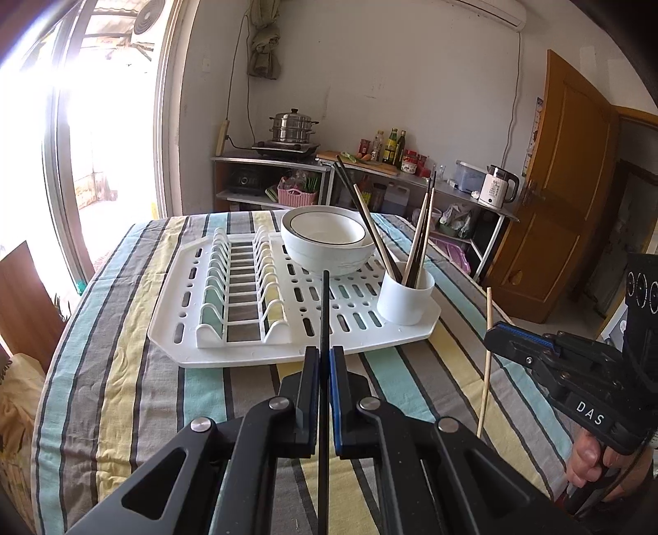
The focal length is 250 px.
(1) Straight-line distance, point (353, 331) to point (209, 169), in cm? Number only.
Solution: 146.2
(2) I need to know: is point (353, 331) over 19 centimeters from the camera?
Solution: yes
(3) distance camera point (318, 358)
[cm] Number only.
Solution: 11.1
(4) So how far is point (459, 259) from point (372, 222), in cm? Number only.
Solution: 138.5
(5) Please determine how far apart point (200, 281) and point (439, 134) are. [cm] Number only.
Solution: 170.2
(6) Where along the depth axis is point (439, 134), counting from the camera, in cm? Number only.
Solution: 133.4
